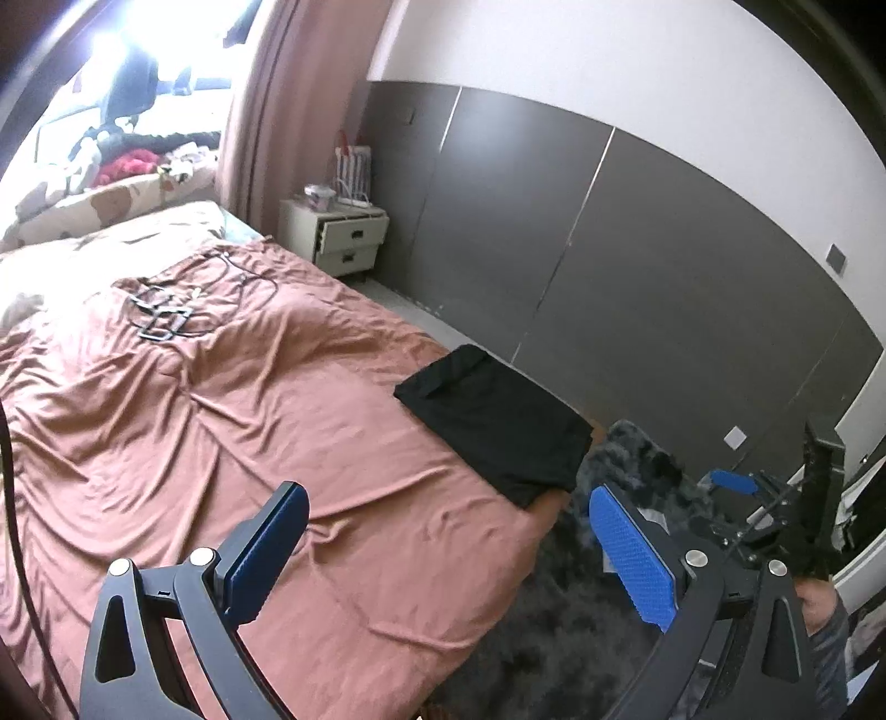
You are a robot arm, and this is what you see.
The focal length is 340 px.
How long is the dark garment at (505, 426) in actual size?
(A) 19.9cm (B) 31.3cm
B
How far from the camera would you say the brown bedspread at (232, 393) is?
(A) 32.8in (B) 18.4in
B
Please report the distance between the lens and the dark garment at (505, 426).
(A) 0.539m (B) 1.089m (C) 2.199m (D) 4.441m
A
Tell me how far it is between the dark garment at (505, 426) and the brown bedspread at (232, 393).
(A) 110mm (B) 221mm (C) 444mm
C
